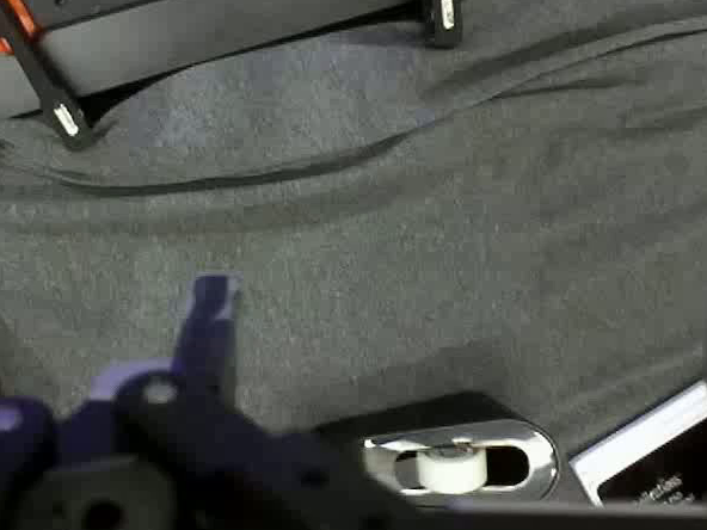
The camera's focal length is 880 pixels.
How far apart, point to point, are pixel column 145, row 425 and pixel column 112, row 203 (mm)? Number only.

432

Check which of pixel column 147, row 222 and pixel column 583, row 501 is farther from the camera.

pixel column 583, row 501

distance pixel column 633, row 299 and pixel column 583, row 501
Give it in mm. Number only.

148

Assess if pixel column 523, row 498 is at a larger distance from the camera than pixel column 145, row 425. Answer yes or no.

yes

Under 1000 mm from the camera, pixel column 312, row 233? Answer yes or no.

yes

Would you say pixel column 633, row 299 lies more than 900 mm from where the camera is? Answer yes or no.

no

